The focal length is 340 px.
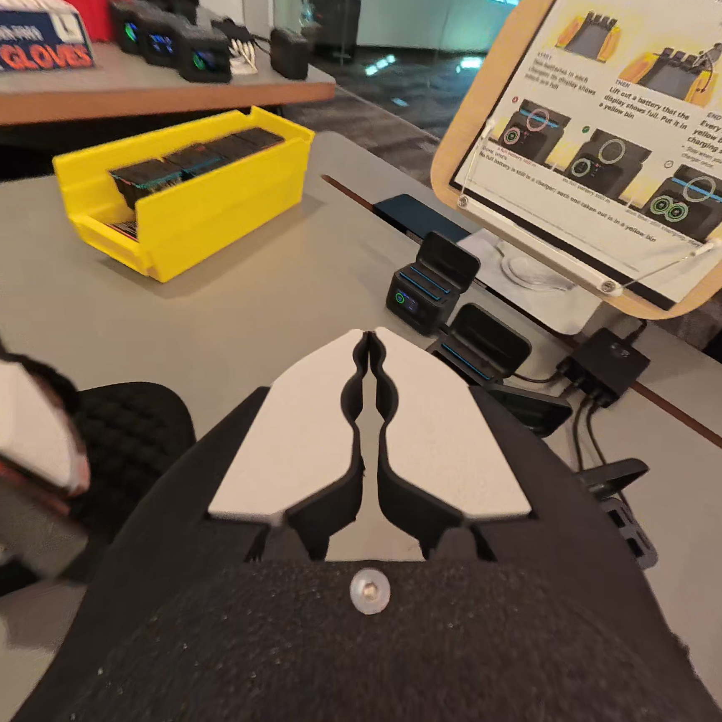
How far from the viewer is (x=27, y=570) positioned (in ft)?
0.69

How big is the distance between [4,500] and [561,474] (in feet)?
0.46

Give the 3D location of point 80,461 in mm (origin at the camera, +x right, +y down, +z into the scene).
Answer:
(-110, 39, 137)

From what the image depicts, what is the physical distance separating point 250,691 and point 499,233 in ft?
1.50

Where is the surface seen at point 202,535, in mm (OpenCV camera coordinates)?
(-28, 31, 62)

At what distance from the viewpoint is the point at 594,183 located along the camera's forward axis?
347 millimetres

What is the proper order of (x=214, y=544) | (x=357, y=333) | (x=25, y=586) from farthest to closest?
(x=25, y=586), (x=357, y=333), (x=214, y=544)

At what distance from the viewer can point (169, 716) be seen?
0.04 meters

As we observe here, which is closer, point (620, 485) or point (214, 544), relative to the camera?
point (214, 544)

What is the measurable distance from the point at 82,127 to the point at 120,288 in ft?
1.06

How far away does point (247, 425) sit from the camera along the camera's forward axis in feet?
0.28

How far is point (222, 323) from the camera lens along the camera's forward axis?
14.41 inches

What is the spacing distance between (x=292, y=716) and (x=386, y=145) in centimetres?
303.3

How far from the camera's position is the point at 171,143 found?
0.40 meters

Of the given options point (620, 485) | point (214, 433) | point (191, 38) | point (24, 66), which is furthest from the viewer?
point (191, 38)

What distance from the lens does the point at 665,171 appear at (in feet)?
1.04

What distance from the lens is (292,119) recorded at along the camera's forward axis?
2.50m

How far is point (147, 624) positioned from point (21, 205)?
59.0 centimetres

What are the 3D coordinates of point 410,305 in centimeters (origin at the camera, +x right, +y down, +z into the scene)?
(6.0, -6.7, 39.5)

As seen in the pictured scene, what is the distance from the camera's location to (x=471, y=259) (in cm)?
37.0

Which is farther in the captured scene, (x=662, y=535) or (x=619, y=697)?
(x=662, y=535)

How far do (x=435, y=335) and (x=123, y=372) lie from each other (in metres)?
0.33
